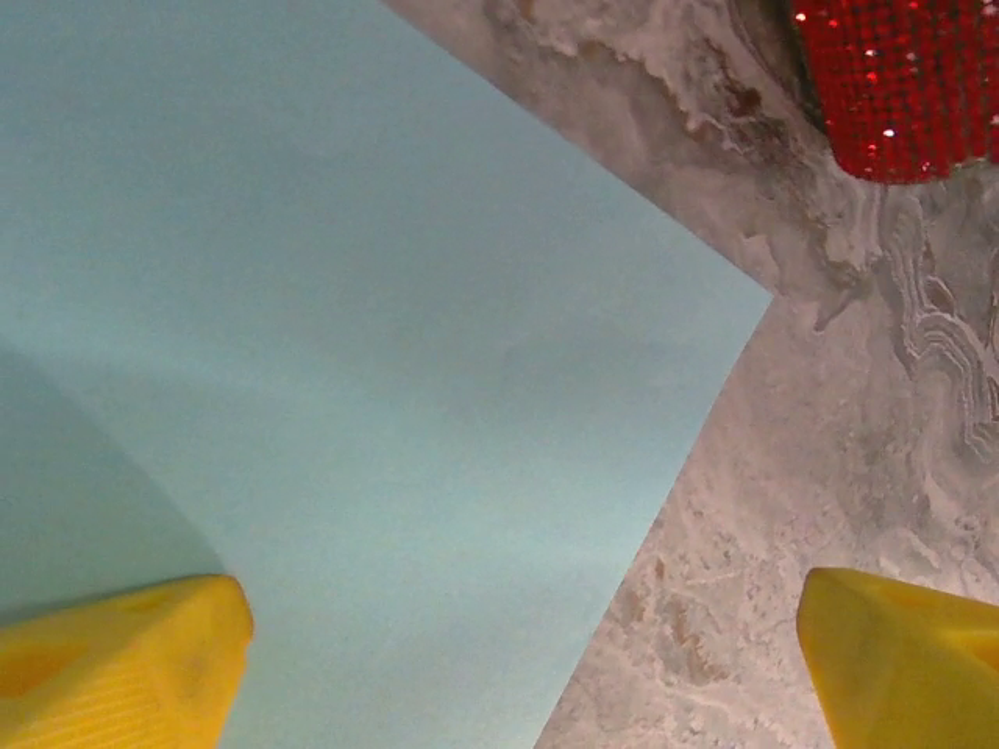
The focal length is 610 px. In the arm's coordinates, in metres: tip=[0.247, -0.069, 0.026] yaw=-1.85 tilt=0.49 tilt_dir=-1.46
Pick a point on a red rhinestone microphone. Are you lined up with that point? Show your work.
Red rhinestone microphone: pixel (903, 70)
Spot straight below the gripper: (472, 551)
Error right in the image ≈ 0.059 m
Error up in the image ≈ 0.077 m
Image right, in the arm's axes = (cos(yaw), sin(yaw)) = (cos(-1.85), sin(-1.85)) = (-0.276, -0.961)
Image up, in the arm's axes = (-sin(yaw), cos(yaw)) = (0.961, -0.276)
Move = error right × image right + error up × image up = 0.059 × (-0.276, -0.961) + 0.077 × (0.961, -0.276) = (0.058, -0.078) m
New position = tip + move = (0.247, -0.069) + (0.058, -0.078) = (0.305, -0.147) m
Length of the move = √(0.058² + (-0.078)²) = 0.097 m
Lined up (within 0.02 m)? 0.097 ≥ 0.02, so no
